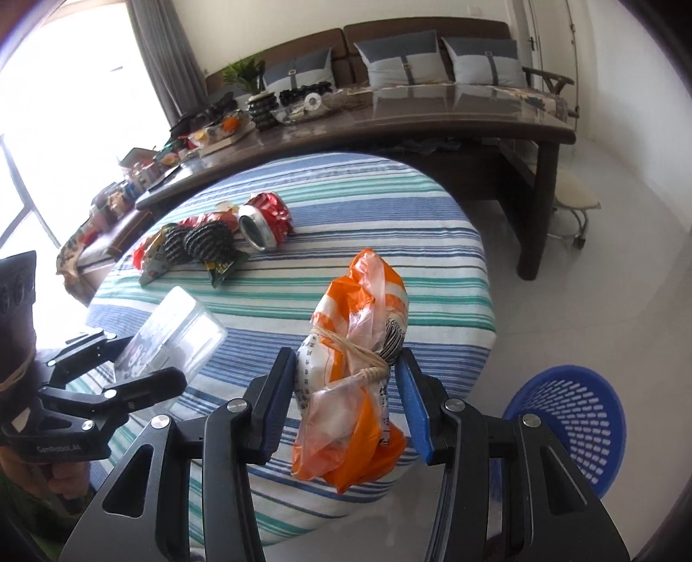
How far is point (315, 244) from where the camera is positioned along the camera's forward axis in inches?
11.34

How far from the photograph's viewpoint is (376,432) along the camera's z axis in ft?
0.287

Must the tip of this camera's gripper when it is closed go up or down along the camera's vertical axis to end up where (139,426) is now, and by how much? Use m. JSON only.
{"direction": "down", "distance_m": 0.096}

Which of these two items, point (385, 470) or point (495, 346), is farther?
point (495, 346)

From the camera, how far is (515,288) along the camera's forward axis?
27.08 inches

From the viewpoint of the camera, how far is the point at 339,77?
1.536 m

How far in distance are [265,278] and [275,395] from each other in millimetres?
199

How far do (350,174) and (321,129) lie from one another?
24.9 centimetres

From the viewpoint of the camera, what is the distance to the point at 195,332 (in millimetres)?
135

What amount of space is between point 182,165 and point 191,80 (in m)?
1.755

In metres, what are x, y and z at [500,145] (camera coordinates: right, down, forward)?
(0.558, -0.497, 0.735)

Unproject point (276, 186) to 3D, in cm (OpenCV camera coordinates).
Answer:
(-11.8, -17.2, 43.6)

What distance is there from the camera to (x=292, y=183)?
425mm

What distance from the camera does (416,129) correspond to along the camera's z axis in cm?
45.6

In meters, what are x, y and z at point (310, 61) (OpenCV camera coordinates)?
(-0.241, -1.630, 1.420)

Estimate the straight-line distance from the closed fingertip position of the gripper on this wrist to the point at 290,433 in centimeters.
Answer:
7.4

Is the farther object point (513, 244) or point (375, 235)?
point (513, 244)

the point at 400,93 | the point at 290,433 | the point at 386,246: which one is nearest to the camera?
the point at 290,433

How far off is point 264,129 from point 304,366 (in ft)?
2.938

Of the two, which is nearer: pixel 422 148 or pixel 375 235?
pixel 375 235

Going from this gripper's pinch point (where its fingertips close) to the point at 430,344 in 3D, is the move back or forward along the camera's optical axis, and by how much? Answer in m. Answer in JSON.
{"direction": "forward", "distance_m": 0.048}

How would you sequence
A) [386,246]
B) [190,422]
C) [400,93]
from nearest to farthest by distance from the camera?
[190,422] → [386,246] → [400,93]

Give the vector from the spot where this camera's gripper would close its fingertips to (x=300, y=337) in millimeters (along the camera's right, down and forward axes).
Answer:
(-35, 5, 78)

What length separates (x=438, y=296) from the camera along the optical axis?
0.667ft

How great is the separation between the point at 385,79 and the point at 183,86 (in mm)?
1722

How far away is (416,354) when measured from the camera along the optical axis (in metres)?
0.175

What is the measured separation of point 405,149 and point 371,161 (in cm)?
49.3
